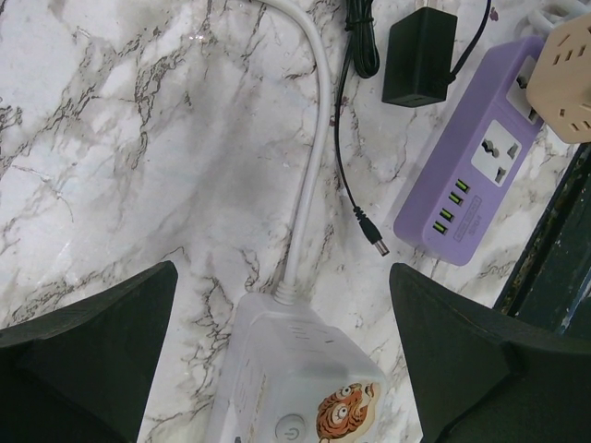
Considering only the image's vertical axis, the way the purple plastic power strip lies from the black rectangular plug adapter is down.
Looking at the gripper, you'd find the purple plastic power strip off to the right in this shot.
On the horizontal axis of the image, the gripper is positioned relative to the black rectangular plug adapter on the left.
